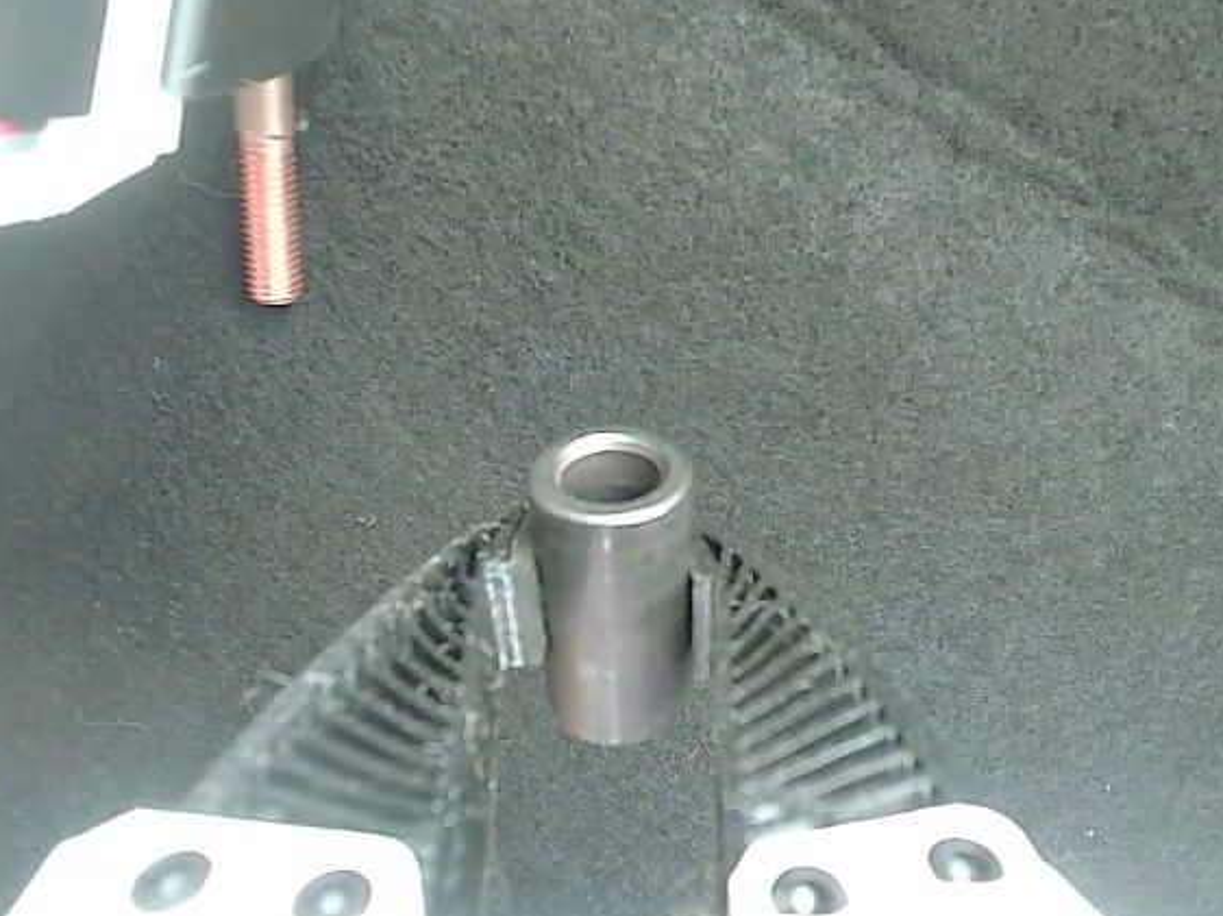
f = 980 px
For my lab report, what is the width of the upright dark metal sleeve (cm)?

about 1.8 centimetres

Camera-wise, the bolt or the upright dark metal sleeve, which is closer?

the upright dark metal sleeve

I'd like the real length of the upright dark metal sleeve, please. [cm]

about 4.1 centimetres

